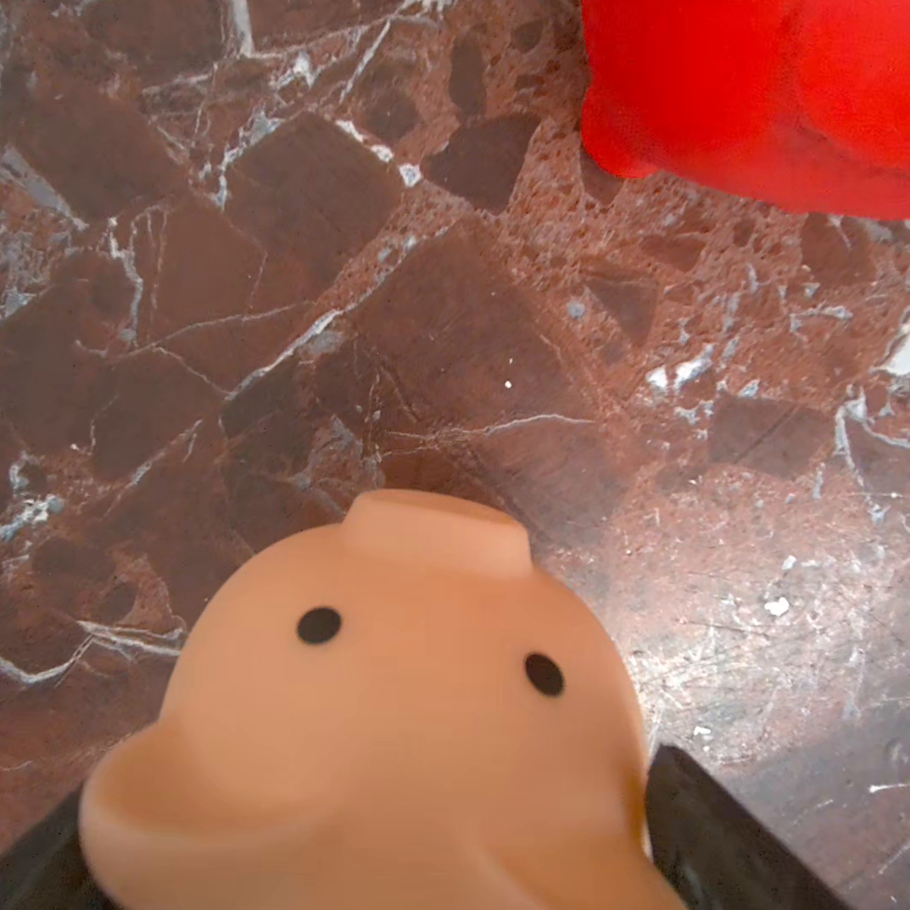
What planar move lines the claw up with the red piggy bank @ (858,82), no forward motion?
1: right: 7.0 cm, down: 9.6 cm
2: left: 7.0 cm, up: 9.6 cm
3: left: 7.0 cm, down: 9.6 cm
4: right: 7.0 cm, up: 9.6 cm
4
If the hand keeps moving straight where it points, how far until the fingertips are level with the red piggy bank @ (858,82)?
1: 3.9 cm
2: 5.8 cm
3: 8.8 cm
1
